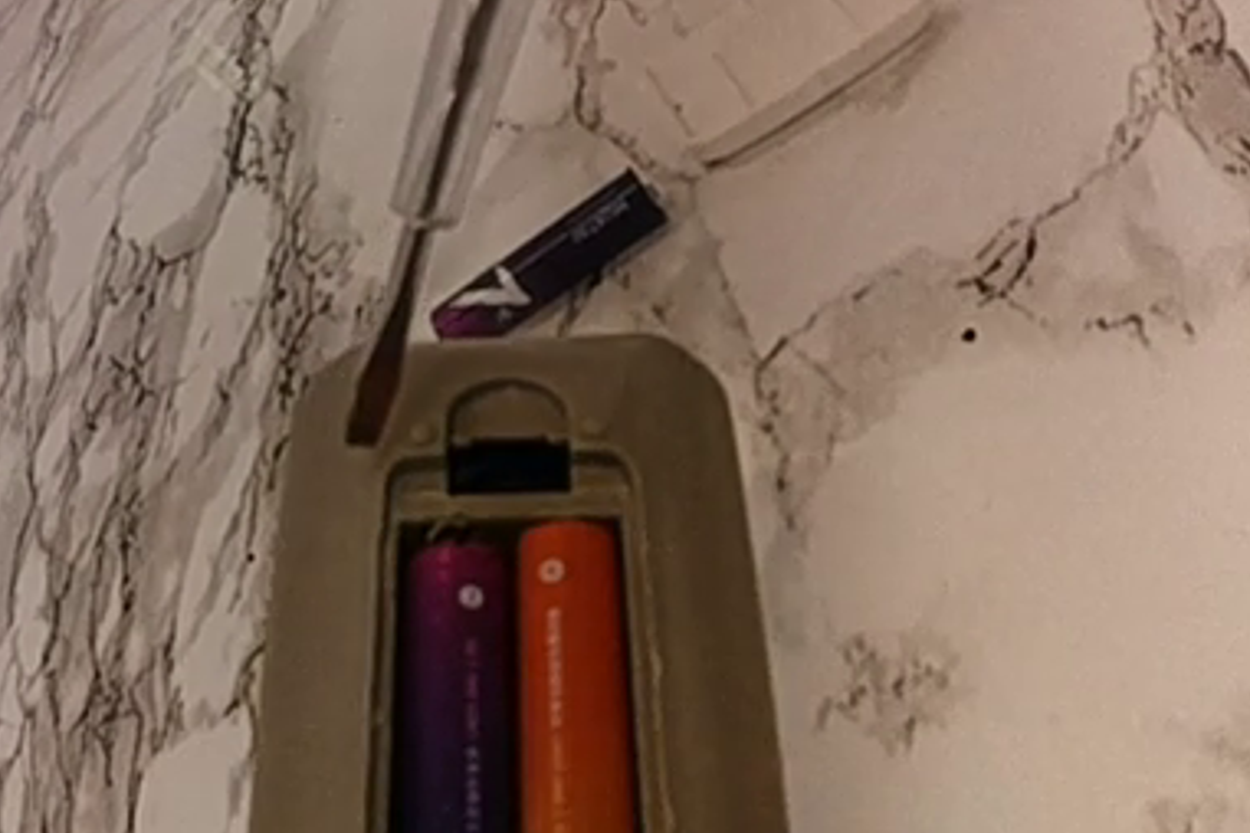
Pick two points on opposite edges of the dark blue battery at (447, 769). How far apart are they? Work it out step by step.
Actual size ≈ 1.0 cm
Edges: (392, 769), (513, 769)
Size in the image = 513 - 392 = 121 px
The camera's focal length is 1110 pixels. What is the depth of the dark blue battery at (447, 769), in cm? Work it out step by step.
Distance = focal length · actual size / size in the image = 1110 · 1.0 / 121 = 9.2 cm
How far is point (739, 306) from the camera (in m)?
0.165
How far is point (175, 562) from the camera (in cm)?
21.3
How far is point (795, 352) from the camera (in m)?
0.156
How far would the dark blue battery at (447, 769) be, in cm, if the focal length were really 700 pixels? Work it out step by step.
Distance = focal length · actual size / size in the image = 700 · 1.0 / 121 = 5.8 cm
